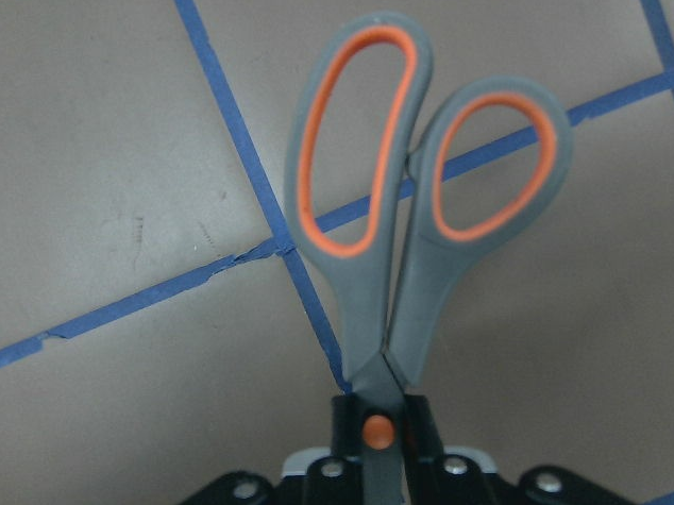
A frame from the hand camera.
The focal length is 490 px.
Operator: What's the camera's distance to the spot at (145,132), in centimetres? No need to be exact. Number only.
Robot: 29
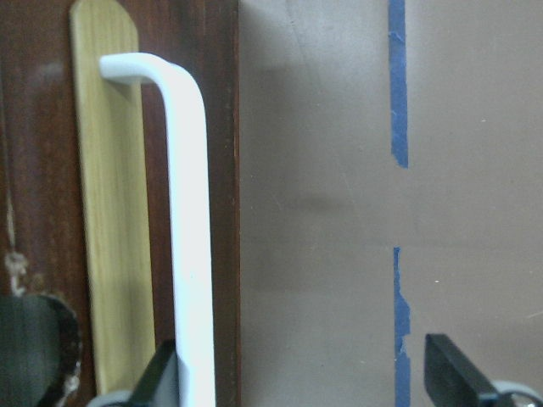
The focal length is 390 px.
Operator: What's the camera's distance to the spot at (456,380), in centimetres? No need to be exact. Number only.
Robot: 12
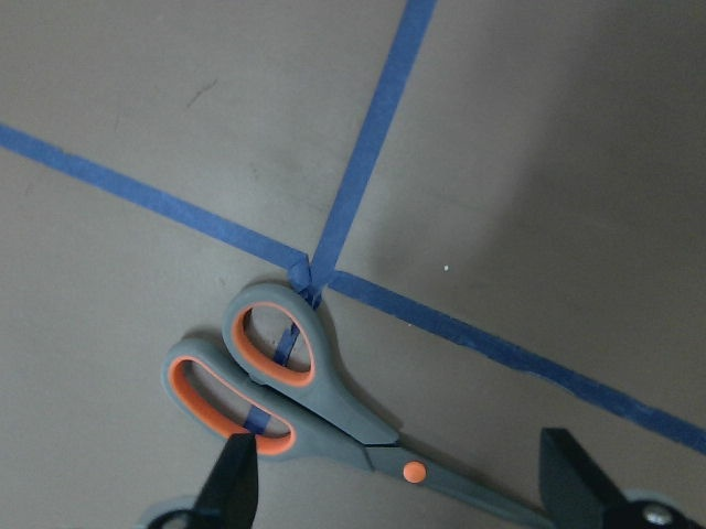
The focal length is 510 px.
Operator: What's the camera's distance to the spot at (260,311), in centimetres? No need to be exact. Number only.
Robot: 22
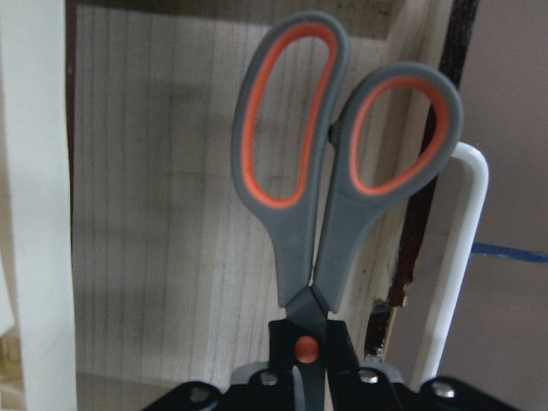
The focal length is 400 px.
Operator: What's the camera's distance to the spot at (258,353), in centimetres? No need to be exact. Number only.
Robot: 25
